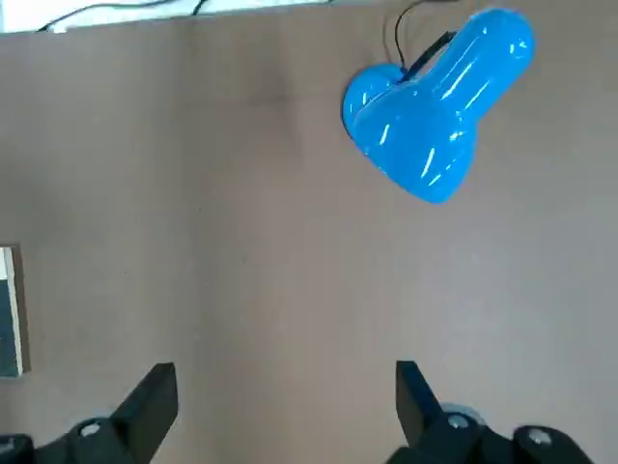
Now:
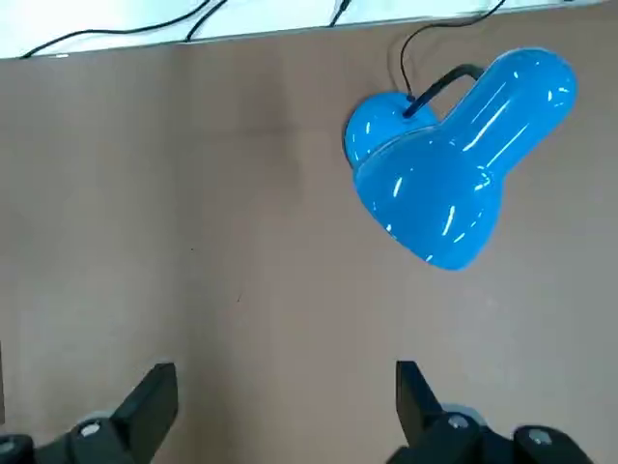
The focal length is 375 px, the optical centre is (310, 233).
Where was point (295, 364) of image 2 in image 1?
[297, 318]
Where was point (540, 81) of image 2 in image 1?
[503, 36]
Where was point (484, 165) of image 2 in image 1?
[460, 111]
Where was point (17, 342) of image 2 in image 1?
[41, 298]
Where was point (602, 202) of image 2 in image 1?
[580, 168]
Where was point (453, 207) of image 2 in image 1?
[433, 149]
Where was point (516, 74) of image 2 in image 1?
[484, 31]
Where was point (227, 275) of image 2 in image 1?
[233, 236]
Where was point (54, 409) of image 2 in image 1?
[76, 359]
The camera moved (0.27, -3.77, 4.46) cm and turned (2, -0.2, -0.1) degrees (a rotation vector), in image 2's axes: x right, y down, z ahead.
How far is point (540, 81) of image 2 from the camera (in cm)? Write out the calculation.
In image 1: (503, 36)
Lens distortion: small
Without the rotation = (503, 36) rotated by (-2, 0.2, 0.1) degrees = (502, 52)
Shift in x = 502 - 540 = -38 px
Pixels from centre = 502 - 310 = 192 px
Depth = (focal length · move right - pixels from centre · move ahead) / shift = (375 · 0.27 - 192 · 4.46) / (-38) = (101.25 - 856.32) / (-38) = -755.07 / (-38) = 19.9 cm
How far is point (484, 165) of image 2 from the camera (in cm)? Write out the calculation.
In image 1: (460, 111)
Lens distortion: small
Without the rotation = (460, 111) rotated by (-2, 0.2, 0.1) degrees = (460, 125)
Shift in y = 125 - 165 = -40 px
Pixels from centre = 125 - 233 = -108 px
Depth = (focal length · move down - pixels from centre · move ahead) / shift = (375 · (-3.77) - (-108) · 4.46) / (-40) = (-1413.75 - (-481.68)) / (-40) = -932.07 / (-40) = 23.3 cm
